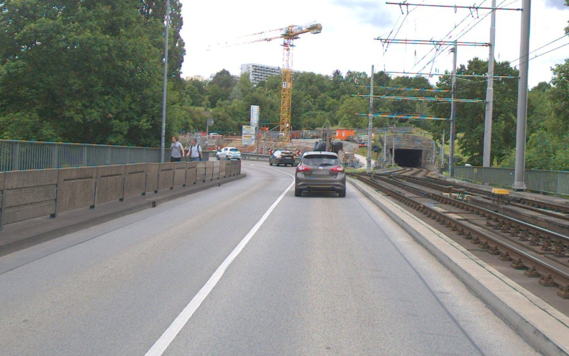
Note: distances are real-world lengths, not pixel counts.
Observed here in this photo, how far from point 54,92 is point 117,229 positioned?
71.7 feet

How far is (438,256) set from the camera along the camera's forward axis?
1023 cm

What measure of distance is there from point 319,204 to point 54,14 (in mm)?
17436

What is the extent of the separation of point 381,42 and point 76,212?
31.5m

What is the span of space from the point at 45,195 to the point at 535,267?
7.89 m

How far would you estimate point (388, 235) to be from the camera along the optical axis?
12.7 meters

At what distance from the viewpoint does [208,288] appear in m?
7.69

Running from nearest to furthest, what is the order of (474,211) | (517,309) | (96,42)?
(517,309), (474,211), (96,42)

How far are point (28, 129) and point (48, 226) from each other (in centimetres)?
2074

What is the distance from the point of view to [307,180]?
2303 centimetres

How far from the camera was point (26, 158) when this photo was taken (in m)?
17.6

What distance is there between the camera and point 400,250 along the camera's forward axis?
10.7 metres

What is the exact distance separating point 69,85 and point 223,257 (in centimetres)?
2316

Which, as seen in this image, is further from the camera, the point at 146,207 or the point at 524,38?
the point at 524,38

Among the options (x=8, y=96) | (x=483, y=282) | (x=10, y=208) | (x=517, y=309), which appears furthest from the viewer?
(x=8, y=96)

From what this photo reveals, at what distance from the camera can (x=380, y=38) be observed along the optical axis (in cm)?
4242

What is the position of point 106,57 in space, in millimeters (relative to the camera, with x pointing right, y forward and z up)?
(-7419, 29537, 4806)

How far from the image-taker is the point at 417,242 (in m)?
11.8

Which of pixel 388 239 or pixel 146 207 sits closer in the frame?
pixel 388 239

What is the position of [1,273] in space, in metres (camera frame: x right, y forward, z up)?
(-3.29, 8.46, -1.05)

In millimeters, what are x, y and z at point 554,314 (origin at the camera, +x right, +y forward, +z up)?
(2352, 5976, -1142)

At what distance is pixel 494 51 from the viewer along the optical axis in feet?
138

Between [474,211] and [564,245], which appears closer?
[564,245]
